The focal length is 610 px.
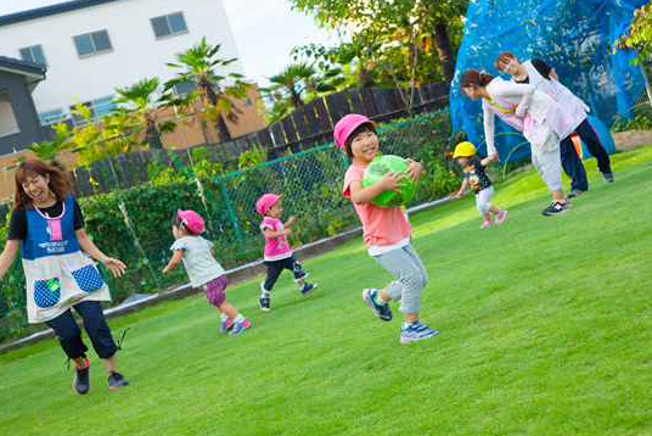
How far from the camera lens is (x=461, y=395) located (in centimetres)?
281

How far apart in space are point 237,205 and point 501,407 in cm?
1032

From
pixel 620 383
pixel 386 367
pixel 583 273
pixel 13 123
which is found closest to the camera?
pixel 620 383

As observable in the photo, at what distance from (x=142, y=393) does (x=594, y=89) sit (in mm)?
10107

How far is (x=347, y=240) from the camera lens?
1250 centimetres

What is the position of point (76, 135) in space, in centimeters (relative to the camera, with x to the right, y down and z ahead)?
(-884, -290, 2153)

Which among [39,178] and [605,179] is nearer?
[39,178]

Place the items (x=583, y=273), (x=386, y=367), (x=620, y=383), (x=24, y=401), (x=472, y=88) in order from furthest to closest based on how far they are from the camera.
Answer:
(x=472, y=88)
(x=24, y=401)
(x=583, y=273)
(x=386, y=367)
(x=620, y=383)

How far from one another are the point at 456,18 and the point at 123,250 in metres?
10.3

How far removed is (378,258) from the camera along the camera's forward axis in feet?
13.5

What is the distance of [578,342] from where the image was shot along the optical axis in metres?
3.01

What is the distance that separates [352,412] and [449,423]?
2.08ft

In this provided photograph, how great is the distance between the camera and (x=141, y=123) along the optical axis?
20.5m

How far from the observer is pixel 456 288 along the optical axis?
523cm

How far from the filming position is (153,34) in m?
29.9

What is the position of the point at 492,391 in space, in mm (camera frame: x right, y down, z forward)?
(743, 776, 2744)

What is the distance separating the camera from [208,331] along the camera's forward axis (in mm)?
7151

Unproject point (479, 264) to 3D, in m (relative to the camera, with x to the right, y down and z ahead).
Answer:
(1.48, 0.45, 5.89)

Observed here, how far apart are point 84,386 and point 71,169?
43.4 ft

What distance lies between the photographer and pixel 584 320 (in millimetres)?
3304

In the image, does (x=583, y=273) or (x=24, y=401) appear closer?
(x=583, y=273)

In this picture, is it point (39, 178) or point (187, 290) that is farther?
point (187, 290)

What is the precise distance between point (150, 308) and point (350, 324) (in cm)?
672
